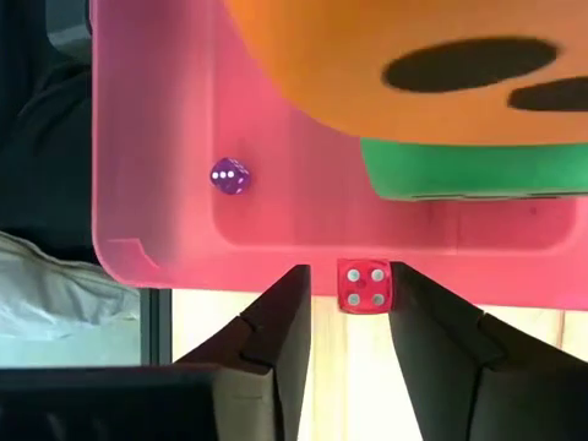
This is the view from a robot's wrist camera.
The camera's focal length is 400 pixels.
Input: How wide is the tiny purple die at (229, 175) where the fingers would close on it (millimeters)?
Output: 18 mm
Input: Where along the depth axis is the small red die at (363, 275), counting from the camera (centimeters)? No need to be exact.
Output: 10 cm
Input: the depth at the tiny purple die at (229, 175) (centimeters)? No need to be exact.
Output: 19 cm
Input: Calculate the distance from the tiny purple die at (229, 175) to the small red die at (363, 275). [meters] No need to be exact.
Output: 0.11 m
